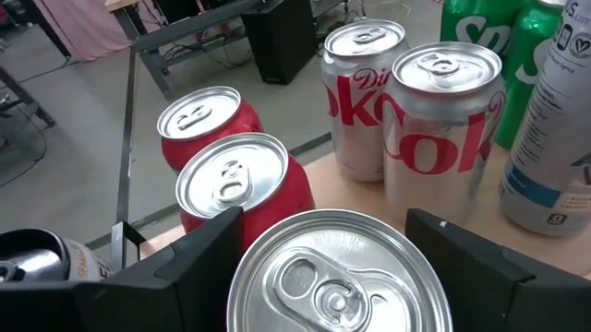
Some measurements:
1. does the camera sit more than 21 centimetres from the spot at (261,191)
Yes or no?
No.
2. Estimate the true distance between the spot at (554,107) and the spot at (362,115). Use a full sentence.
The spot at (362,115) lies at a distance from the spot at (554,107) of about 10.5 centimetres.
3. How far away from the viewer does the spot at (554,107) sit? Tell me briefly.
The camera depth at the spot at (554,107) is 14.8 centimetres.
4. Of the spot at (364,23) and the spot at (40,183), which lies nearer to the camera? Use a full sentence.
Comparing the spot at (364,23) and the spot at (40,183), the smaller distance from the camera belongs to the spot at (364,23).
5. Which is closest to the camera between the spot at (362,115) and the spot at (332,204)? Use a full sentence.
Measured from the camera, the closer of the spot at (362,115) and the spot at (332,204) is the spot at (362,115).
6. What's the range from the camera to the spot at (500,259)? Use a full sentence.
Along the camera's viewing axis, the spot at (500,259) is 6.7 centimetres out.
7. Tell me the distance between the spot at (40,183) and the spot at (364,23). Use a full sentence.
Between the spot at (40,183) and the spot at (364,23), the distance is 267.3 centimetres.
